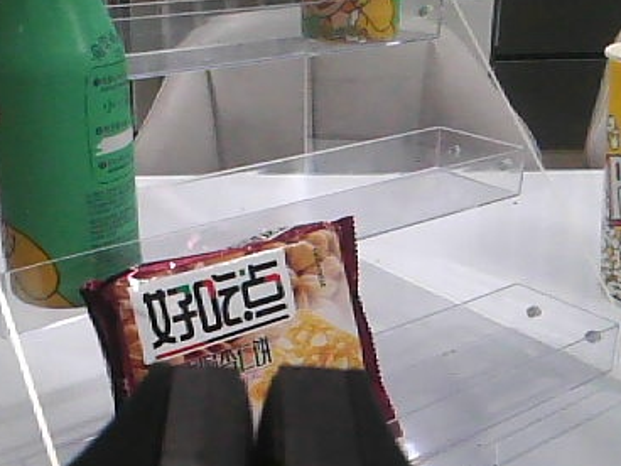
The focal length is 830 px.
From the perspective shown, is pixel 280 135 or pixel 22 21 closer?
pixel 22 21

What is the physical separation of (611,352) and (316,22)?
0.929 feet

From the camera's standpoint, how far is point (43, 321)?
37.4 cm

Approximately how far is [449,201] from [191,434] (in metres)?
0.427

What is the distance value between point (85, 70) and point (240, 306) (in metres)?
0.123

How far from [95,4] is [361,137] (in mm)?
748

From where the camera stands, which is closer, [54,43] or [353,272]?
[54,43]

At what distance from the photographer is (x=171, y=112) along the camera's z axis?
101.0 cm

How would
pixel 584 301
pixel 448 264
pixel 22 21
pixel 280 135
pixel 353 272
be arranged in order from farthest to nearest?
1. pixel 280 135
2. pixel 448 264
3. pixel 584 301
4. pixel 353 272
5. pixel 22 21

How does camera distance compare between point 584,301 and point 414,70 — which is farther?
point 414,70

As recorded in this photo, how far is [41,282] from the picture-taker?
37.0 centimetres

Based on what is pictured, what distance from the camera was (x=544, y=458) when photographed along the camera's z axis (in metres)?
0.441

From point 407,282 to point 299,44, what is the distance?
8.69 inches

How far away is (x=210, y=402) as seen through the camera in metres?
0.102

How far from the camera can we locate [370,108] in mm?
1080

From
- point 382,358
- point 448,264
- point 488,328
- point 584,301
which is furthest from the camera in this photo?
point 448,264

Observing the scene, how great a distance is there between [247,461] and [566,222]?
72.9cm

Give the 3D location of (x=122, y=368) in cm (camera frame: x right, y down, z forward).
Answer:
(-7.9, 5.7, 34.5)

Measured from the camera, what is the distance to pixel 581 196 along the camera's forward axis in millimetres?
847

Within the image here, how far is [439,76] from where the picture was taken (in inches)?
41.97

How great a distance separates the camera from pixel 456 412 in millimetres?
480

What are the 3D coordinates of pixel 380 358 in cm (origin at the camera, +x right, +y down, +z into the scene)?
(4.5, 8.1, 53.8)

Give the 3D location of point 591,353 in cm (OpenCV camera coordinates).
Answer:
(17.9, 7.7, 54.4)
